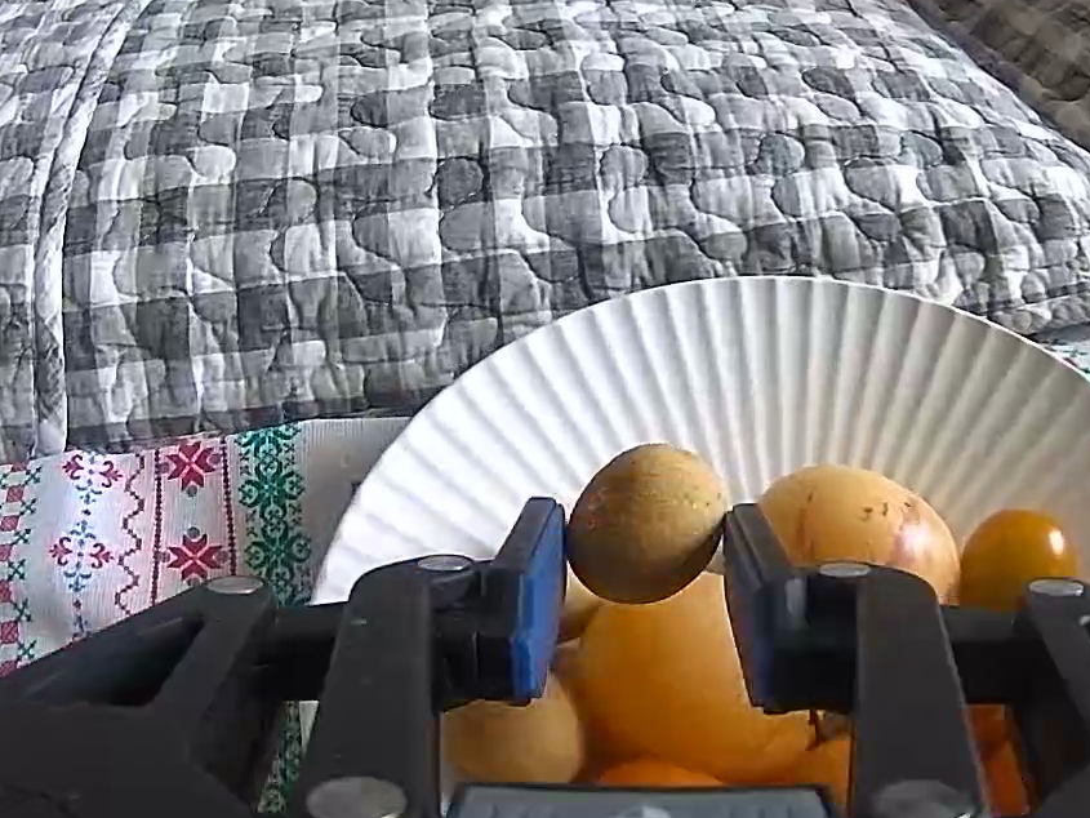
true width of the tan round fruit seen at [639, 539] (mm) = 23
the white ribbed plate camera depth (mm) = 247
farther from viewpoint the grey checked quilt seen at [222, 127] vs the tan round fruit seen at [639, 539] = grey checked quilt
